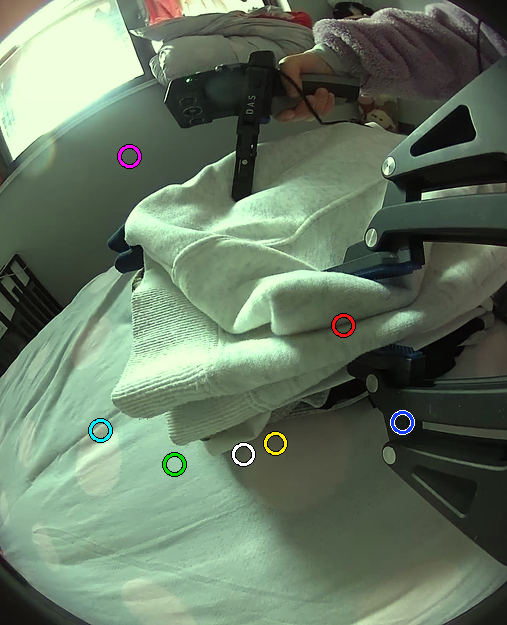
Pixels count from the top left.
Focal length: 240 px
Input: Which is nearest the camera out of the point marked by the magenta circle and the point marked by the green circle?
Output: the point marked by the green circle
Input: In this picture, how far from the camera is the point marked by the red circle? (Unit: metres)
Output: 0.080 metres
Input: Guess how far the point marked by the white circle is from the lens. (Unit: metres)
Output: 0.146 metres
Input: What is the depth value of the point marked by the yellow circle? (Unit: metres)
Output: 0.145 metres
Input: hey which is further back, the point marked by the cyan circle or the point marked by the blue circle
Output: the point marked by the cyan circle
